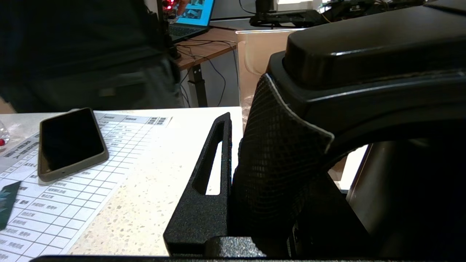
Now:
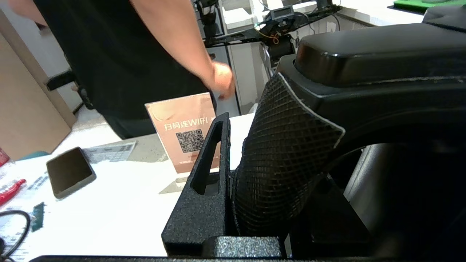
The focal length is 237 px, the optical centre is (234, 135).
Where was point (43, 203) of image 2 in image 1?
[19, 185]
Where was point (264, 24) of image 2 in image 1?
[330, 6]
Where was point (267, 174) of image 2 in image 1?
on the gripper
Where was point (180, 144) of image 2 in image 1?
hidden
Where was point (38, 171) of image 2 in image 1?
[27, 132]
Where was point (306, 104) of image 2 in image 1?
on the gripper
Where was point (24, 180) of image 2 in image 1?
[3, 142]
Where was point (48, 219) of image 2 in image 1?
[20, 215]
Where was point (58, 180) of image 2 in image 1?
[51, 151]
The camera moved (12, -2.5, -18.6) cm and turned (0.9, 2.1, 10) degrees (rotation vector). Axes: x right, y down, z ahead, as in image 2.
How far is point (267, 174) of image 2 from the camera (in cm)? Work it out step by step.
In image 1: it moves with the camera, so can't triangulate
Estimated depth ≈ 6.2 cm
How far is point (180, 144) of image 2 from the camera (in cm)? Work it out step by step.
In image 1: hidden, so can't triangulate
Estimated depth ≈ 42.1 cm
